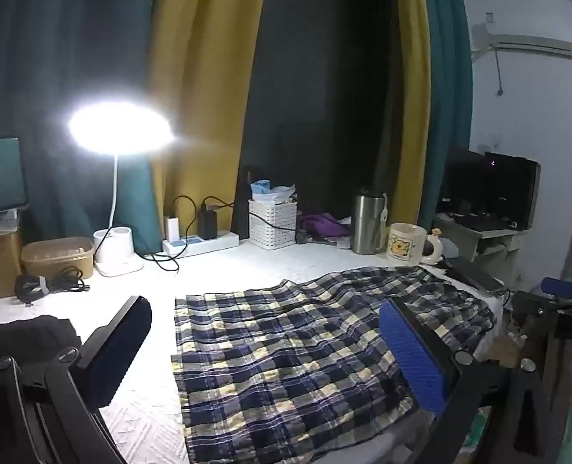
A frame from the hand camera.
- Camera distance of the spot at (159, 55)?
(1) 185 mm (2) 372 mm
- 2
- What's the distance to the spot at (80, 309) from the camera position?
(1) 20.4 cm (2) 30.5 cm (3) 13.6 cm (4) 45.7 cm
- 2
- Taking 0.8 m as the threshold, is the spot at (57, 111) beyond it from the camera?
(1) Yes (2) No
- 2
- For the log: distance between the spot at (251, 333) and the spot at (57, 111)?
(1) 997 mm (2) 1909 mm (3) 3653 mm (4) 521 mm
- 4
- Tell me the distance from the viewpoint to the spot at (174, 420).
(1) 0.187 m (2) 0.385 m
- 1
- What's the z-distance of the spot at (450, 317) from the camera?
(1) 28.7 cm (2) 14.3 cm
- 1
